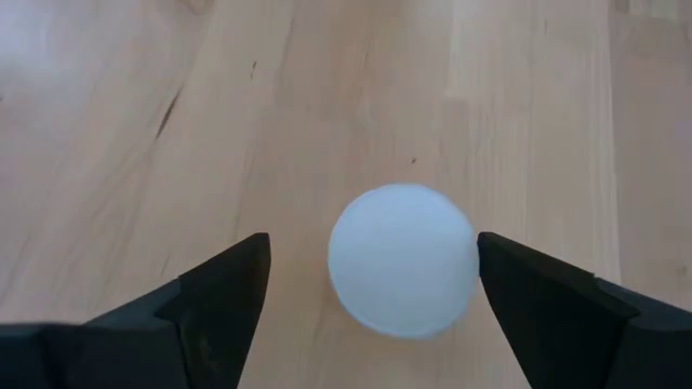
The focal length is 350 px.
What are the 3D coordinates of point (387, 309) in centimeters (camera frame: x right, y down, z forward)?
(1.2, 3.2, 9.6)

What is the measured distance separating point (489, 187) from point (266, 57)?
0.459ft

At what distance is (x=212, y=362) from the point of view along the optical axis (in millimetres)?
71

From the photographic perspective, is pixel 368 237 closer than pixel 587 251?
Yes

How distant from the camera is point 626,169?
0.18m

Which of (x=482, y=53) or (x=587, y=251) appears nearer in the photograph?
(x=587, y=251)

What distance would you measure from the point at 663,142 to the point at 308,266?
0.661 ft

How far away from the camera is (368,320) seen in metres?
0.10

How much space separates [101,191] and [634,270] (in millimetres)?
263

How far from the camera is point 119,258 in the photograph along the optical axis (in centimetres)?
16.2

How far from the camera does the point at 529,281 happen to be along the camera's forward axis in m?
0.08

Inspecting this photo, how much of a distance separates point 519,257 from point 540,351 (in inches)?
0.87

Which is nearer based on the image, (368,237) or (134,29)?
(368,237)

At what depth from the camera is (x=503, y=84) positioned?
0.641ft

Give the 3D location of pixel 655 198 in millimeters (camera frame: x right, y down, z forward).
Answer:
(160, 3, 178)

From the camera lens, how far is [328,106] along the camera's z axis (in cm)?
18.8

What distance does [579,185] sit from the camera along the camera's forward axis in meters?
0.18
